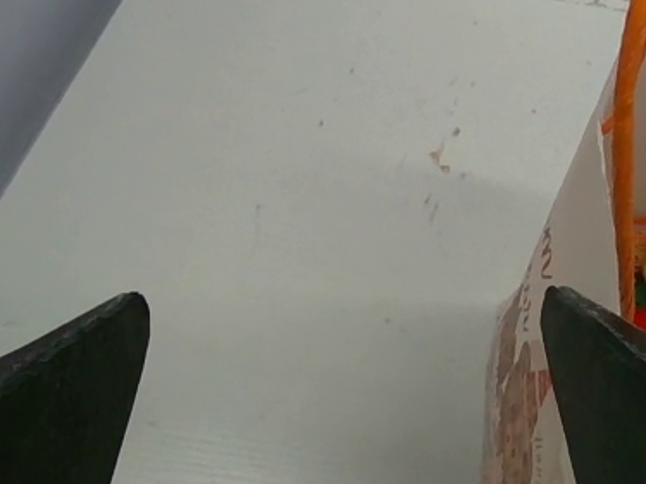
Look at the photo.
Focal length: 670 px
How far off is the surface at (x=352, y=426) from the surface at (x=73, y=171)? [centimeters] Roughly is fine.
27 cm.
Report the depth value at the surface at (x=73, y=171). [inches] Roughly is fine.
20 in.
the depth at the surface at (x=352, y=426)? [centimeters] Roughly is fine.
41 cm.
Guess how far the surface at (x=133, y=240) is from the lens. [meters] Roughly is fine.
0.48 m.
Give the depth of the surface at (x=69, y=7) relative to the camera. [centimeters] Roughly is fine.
58 cm.
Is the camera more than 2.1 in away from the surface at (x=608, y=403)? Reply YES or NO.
YES.
